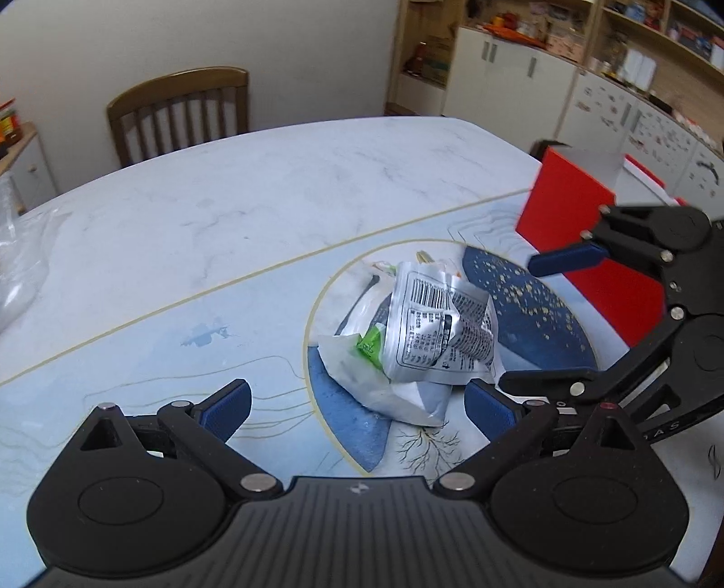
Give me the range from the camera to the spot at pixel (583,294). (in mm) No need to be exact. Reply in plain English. Somewhere near 298 mm.
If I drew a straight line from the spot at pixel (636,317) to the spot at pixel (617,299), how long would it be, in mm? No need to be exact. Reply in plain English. Just about 28 mm.
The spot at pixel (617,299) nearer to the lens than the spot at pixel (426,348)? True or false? false
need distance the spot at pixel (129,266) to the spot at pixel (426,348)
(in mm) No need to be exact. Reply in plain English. Around 269 mm, point to point.
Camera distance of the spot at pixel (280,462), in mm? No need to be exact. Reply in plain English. It's 176 mm away.
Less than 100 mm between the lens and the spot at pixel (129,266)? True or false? false
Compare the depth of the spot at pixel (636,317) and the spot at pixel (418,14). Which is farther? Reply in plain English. The spot at pixel (418,14), by depth.
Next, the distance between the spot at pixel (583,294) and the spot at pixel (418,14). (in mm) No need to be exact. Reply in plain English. It's about 3094 mm.
